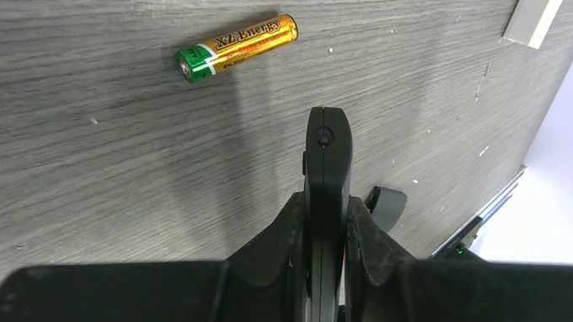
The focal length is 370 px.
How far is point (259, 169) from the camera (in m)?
0.164
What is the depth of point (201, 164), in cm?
14.0
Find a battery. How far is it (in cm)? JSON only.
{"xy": [205, 59], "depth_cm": 11.0}
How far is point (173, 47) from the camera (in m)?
0.111
